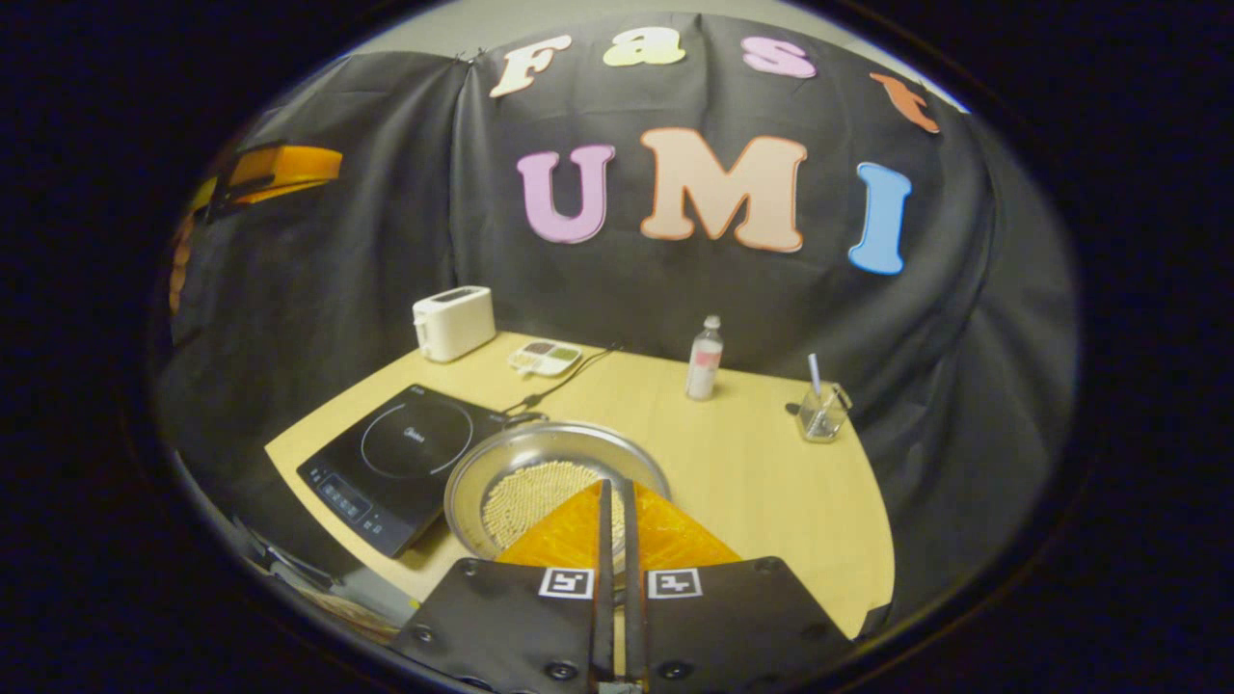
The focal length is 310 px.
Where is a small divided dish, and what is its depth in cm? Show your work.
Pixel: (544, 359)
Opposite edges: (512, 355), (579, 360)
Span in pixels = √((579 − 512)² + (360 − 355)²) = 67 px
Actual span ≈ 18.1 cm
Distance = focal length × actual span ÷ span in pixels = 310 × 18.1 ÷ 67 = 83.7 cm
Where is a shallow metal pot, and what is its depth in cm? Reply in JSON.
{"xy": [540, 463], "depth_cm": 44.1}
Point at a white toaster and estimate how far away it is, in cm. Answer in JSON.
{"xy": [453, 322], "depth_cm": 72.7}
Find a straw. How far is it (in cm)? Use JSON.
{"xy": [814, 374], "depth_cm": 56.0}
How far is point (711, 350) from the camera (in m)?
0.634
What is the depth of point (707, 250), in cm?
70.7
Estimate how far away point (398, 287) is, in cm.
80.2
